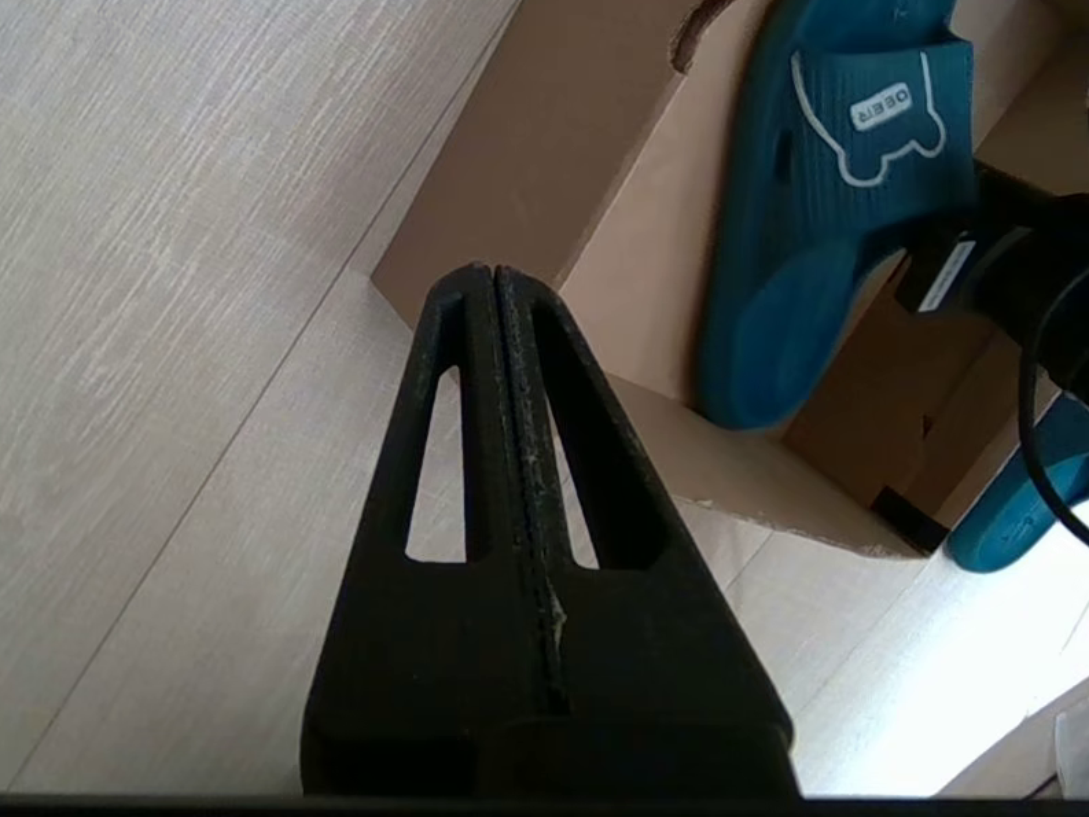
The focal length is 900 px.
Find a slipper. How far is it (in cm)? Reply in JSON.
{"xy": [849, 135], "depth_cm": 41.9}
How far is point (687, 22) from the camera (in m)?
0.294
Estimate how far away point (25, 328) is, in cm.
34.7
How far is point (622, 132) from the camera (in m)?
0.301
